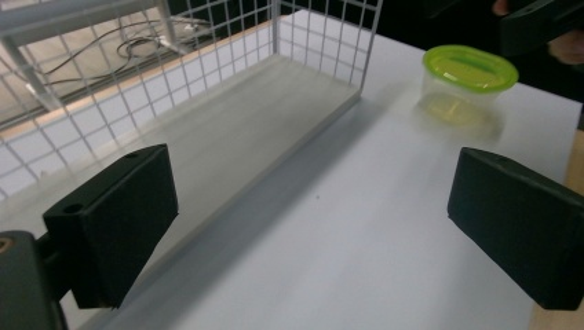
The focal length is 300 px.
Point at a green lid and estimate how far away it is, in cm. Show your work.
Location: (467, 66)
Opposite edges: (425, 53), (513, 83)
Span in the image = sqrt((513 - 425)^2 + (83 - 53)^2) = 93 px
Real span: about 10.7 cm
Depth = focal length * real span / span in the image = 300 * 10.7 / 93 = 34.5 cm
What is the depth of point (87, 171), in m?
0.28
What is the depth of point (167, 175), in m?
0.09
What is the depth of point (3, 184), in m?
0.28
